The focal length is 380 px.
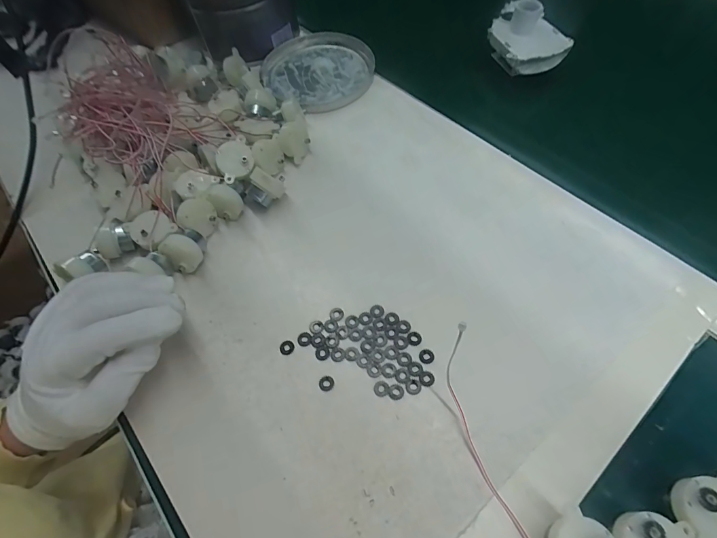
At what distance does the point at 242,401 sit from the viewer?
0.863 feet

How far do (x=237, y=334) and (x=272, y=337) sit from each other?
0.091 feet

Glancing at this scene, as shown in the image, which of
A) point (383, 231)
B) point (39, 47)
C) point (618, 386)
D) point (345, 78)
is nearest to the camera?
point (618, 386)

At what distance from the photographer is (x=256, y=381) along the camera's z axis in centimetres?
27.0

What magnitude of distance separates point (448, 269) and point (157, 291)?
0.219m

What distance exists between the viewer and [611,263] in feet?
0.977

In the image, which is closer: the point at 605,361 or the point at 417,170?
the point at 605,361

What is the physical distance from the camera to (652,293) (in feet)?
0.934

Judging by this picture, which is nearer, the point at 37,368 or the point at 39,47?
the point at 37,368

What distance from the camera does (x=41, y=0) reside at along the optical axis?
51.6 cm

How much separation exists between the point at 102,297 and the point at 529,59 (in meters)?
0.443

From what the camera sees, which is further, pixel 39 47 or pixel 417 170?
pixel 39 47

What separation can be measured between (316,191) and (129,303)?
18.6 centimetres

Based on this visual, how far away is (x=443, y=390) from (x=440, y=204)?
0.540 ft

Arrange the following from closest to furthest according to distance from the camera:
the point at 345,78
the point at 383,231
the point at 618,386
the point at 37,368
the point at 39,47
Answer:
1. the point at 37,368
2. the point at 618,386
3. the point at 383,231
4. the point at 345,78
5. the point at 39,47

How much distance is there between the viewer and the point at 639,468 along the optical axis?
230 millimetres

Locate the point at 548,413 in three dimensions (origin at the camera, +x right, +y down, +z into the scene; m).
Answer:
(0.125, 0.095, 0.250)

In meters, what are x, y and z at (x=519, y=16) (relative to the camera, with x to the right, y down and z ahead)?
(0.174, -0.273, 0.410)

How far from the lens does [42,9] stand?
20.87 inches

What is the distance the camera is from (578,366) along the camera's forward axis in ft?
0.869

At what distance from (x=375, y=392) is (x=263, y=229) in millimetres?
175

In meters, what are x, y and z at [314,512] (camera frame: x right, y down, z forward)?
(-0.027, 0.146, 0.227)

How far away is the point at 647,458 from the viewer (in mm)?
232
